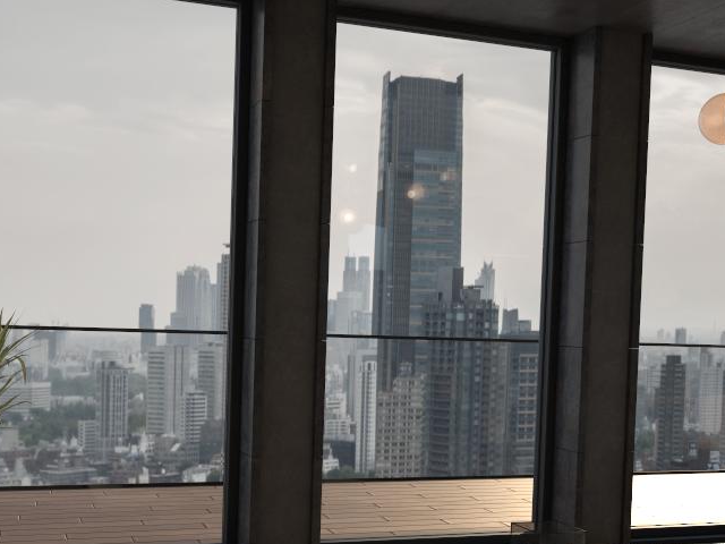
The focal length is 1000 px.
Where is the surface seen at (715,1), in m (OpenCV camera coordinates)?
(1.81, -1.38, 5.33)

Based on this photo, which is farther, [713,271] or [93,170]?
[713,271]

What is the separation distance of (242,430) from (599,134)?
8.58ft

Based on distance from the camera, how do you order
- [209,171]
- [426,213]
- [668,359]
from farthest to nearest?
[668,359] > [426,213] > [209,171]

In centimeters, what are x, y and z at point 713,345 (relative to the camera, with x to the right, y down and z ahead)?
(222, 47, 637)

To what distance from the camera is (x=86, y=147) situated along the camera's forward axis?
16.6ft

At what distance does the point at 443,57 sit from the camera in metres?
5.77

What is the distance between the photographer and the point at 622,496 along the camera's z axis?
19.0 ft

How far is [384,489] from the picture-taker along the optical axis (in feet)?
18.2

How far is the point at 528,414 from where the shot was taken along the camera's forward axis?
590 cm

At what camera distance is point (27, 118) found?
16.3 feet

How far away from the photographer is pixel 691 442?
630cm

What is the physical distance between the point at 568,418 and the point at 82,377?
9.00 feet

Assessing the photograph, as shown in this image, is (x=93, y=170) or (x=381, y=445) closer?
(x=93, y=170)

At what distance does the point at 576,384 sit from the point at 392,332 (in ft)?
3.62

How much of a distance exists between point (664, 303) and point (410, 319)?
171cm

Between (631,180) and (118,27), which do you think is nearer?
(118,27)

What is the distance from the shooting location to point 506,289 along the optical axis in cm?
587

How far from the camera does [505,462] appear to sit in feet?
19.1

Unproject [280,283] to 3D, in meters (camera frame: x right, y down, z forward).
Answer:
(-0.42, 0.06, 5.11)

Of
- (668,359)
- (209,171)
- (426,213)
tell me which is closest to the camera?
(209,171)

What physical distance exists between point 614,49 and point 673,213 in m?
1.12

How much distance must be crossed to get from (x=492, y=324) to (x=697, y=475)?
175 centimetres
